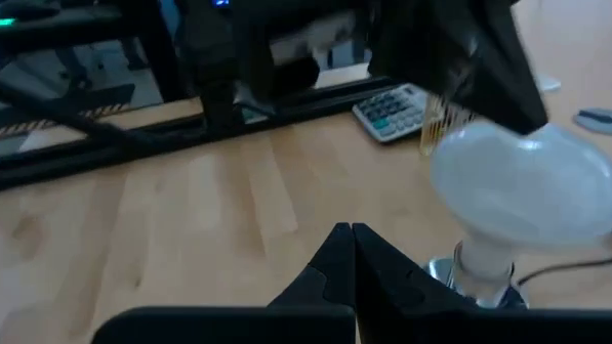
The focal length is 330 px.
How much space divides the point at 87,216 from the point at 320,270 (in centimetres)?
46.3

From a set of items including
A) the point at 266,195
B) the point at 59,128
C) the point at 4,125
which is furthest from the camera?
the point at 4,125

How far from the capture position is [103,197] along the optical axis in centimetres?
46.4

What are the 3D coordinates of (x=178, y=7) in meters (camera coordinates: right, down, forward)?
(-0.164, -0.213, 0.438)

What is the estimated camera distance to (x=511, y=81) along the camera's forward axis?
0.137 m

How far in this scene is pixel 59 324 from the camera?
32.0 centimetres

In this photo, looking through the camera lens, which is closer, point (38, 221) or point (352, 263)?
point (352, 263)

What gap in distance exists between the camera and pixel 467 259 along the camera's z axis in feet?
0.729

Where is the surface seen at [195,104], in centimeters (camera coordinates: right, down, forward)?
(-20.8, -12.6, 63.8)

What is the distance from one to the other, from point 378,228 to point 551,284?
0.167 meters

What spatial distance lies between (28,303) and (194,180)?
0.216 metres

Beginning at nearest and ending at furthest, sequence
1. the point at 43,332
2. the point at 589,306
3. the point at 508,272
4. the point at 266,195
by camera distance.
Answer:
the point at 508,272 < the point at 589,306 < the point at 43,332 < the point at 266,195

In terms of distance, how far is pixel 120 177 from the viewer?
493 mm

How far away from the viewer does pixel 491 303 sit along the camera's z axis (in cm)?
22.8

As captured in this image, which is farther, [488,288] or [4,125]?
[4,125]

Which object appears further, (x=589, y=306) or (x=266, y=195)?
(x=266, y=195)

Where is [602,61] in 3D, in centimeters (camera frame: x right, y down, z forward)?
(57.1, -21.2, 61.8)

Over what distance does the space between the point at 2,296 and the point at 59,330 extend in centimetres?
9.4

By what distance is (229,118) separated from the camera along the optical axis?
53.6 centimetres

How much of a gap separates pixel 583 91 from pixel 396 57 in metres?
0.577

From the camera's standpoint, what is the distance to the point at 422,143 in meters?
0.459

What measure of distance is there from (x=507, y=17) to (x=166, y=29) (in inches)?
33.23

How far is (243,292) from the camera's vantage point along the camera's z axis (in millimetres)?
325
